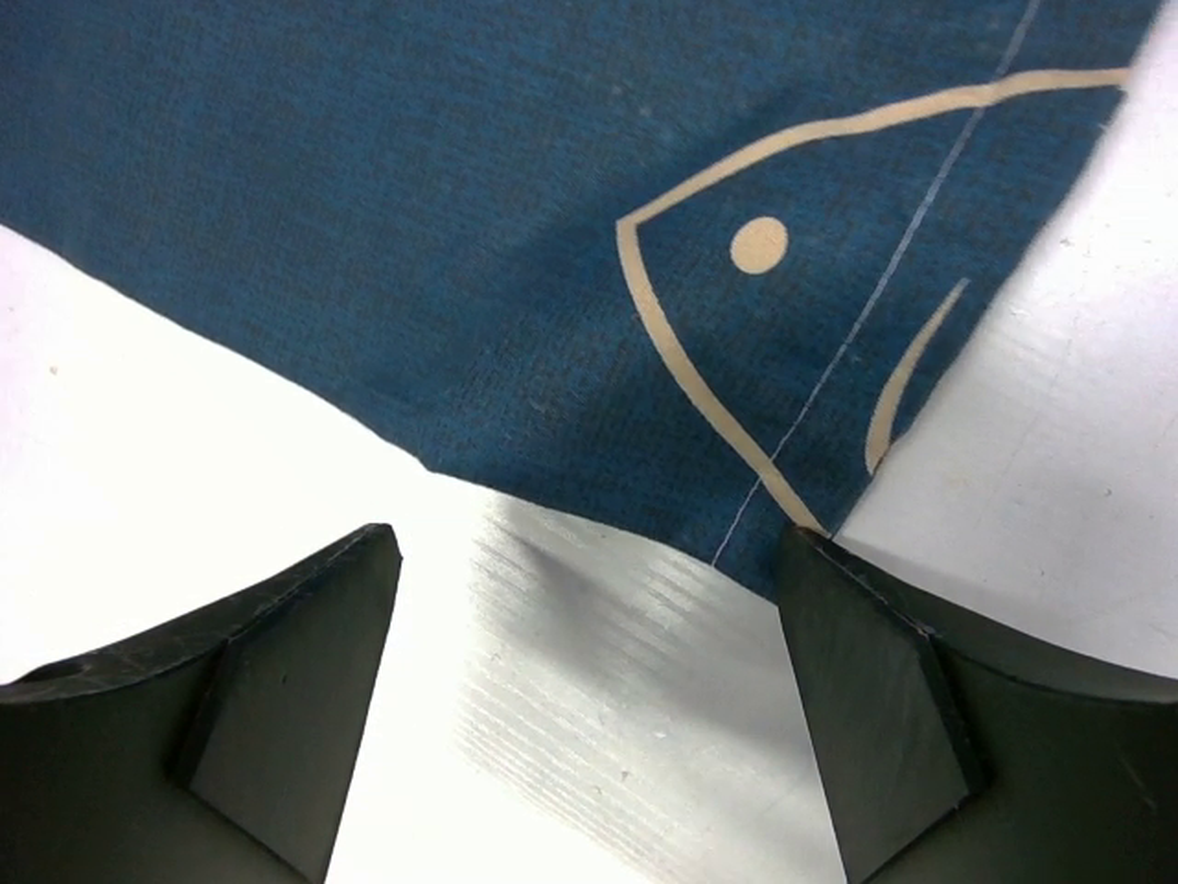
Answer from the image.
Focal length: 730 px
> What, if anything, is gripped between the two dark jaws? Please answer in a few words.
Nothing; the jaws are apart.
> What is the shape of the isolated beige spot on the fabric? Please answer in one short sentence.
The beige spot is roughly round.
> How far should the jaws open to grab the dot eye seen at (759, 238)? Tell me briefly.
I'd estimate 1.1 cm.
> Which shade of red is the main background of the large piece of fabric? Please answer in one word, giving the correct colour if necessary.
Blue
